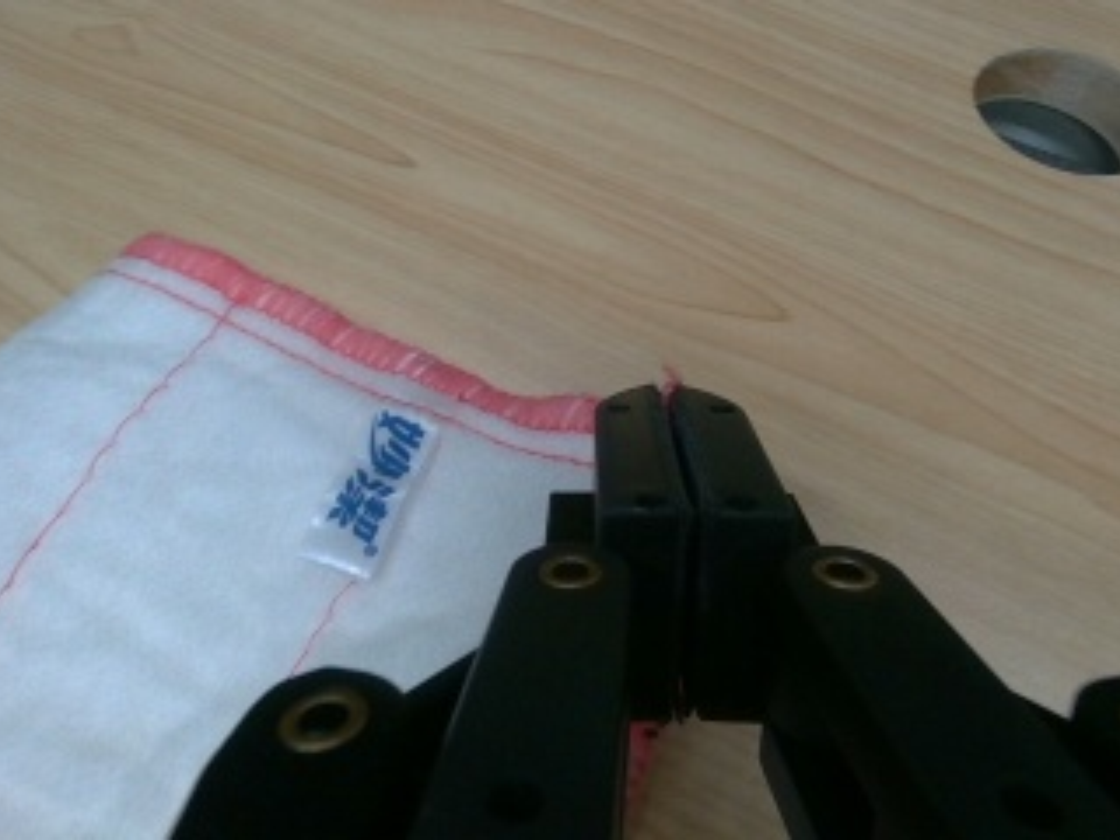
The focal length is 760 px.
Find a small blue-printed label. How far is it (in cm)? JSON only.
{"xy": [348, 533], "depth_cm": 14.0}
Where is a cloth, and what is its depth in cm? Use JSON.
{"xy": [89, 600], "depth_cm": 13.4}
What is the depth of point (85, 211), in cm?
17.7
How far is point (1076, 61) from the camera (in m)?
0.214
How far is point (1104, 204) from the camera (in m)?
0.186
